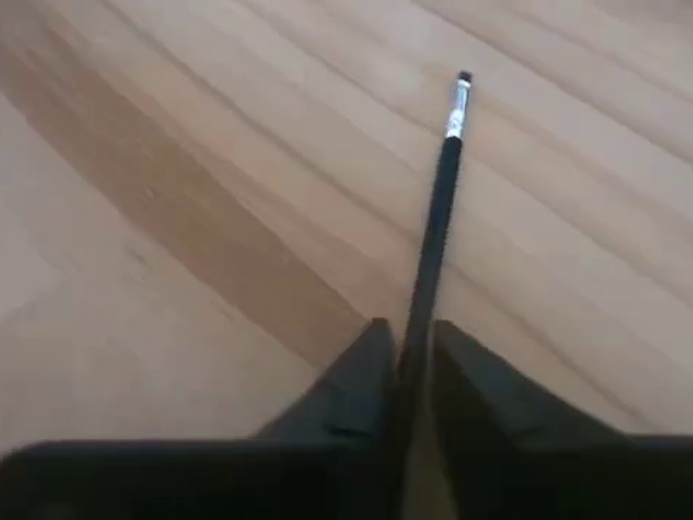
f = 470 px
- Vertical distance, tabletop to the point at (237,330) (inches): 0
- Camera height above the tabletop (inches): 4
